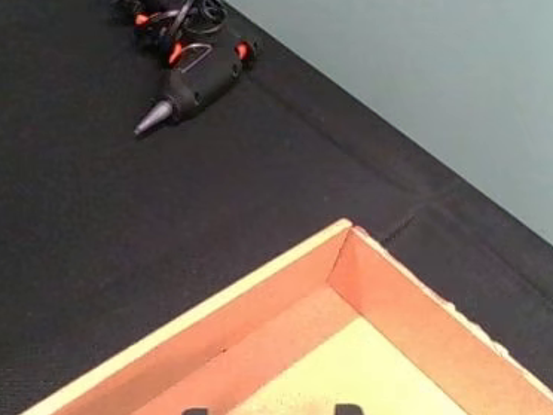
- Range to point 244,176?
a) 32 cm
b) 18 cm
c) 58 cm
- a
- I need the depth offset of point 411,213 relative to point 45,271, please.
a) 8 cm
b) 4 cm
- a
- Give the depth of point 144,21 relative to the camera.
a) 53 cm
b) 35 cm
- b
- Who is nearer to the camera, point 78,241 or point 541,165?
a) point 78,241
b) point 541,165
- a
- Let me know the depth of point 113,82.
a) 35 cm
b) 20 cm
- a
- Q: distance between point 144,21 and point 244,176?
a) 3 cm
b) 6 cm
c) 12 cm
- c
